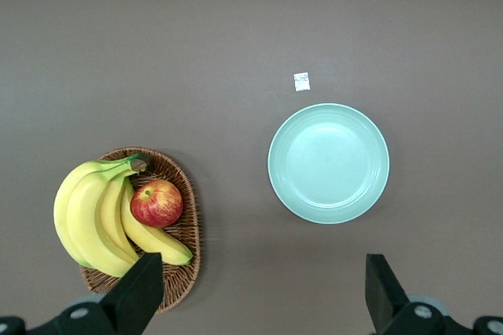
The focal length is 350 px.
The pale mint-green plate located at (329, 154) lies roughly 424 mm from the fingertips.
